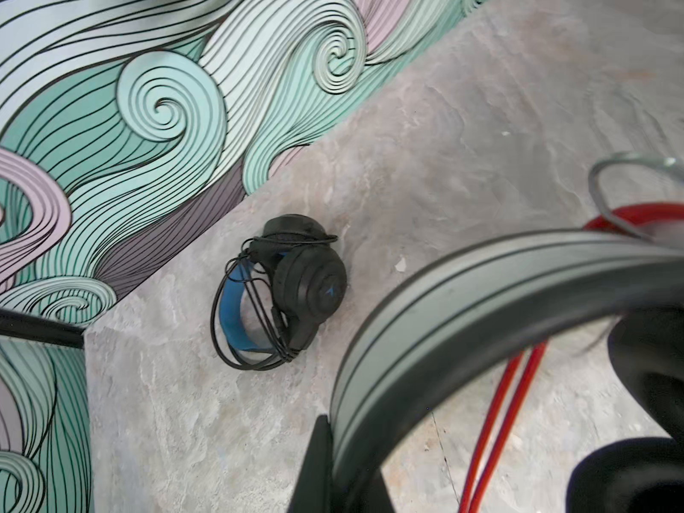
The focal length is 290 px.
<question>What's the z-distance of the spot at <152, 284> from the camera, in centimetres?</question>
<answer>Somewhere near 55.5 cm.</answer>
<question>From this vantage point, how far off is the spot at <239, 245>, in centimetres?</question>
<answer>The depth is 52.4 cm.</answer>
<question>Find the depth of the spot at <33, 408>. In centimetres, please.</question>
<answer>The depth is 45.7 cm.</answer>
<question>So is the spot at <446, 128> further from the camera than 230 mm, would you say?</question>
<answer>Yes.</answer>
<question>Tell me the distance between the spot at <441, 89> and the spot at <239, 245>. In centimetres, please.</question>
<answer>roughly 44.8 cm</answer>
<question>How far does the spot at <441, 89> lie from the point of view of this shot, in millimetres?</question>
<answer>Depth: 523 mm.</answer>
